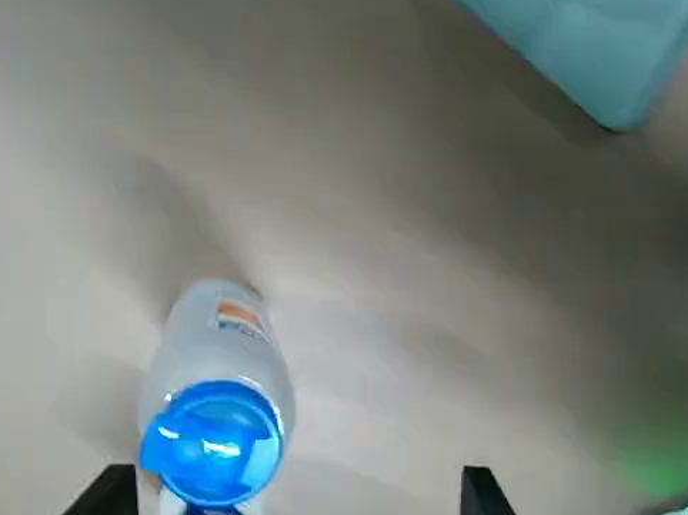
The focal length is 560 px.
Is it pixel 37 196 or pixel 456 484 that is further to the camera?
pixel 456 484

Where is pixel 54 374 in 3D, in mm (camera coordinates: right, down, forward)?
(-255, 103, 474)

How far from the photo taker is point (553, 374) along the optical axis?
22.87 inches

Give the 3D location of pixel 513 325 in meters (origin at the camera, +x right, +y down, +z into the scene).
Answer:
(0.172, 0.070, 0.563)

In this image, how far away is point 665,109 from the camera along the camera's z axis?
0.567 meters

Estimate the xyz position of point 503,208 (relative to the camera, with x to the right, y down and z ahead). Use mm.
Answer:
(154, -46, 544)

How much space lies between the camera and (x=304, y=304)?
1.688 feet

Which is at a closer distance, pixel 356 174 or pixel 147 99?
pixel 147 99

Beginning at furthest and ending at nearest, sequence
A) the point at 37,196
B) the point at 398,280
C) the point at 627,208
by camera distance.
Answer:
1. the point at 627,208
2. the point at 398,280
3. the point at 37,196

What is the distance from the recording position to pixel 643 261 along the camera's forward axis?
1.920ft

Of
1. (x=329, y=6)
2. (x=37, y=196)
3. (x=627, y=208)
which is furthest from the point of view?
(x=627, y=208)

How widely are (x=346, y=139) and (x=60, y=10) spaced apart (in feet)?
0.820

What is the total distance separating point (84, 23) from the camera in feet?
1.467

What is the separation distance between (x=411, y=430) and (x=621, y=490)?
27.4 cm

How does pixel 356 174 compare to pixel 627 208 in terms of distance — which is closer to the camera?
pixel 356 174

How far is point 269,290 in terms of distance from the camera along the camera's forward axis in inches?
19.89

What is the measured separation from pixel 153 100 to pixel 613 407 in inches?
22.01

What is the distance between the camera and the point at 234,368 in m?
0.285

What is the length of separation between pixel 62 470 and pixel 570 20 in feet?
2.046

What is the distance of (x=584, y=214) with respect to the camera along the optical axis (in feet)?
1.850

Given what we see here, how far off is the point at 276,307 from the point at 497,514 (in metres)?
0.408

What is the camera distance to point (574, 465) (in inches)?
23.72

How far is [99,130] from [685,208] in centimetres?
57.7
